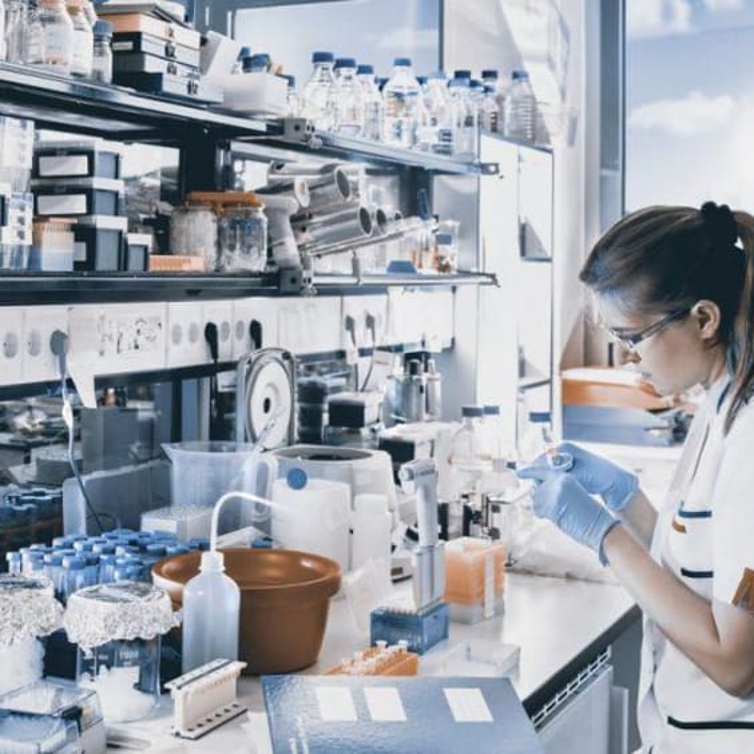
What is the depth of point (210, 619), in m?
1.549
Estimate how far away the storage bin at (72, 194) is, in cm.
181.4
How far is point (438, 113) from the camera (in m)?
3.014
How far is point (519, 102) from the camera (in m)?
3.512
